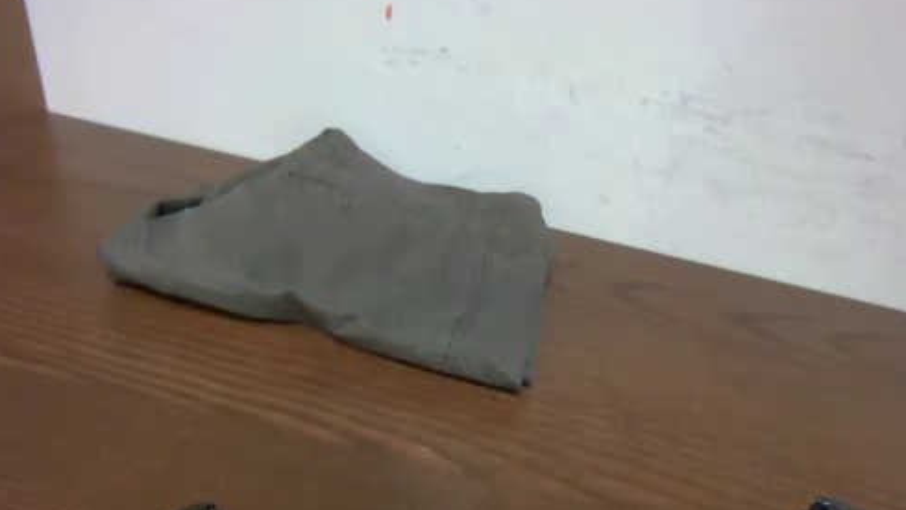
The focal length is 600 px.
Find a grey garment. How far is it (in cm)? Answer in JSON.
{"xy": [348, 248], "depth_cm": 41.2}
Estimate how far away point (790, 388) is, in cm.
44.9
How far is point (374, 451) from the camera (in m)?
0.32
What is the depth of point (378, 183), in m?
0.50
